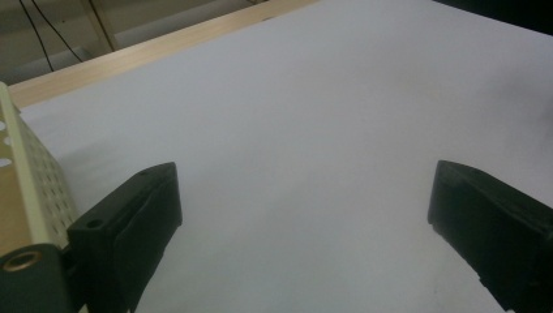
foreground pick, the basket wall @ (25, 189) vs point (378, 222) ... the basket wall @ (25, 189)
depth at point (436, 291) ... 189mm
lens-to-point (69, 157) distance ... 262mm
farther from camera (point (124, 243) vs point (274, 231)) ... point (274, 231)
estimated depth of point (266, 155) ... 266mm
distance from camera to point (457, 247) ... 83mm
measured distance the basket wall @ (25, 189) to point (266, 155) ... 172mm
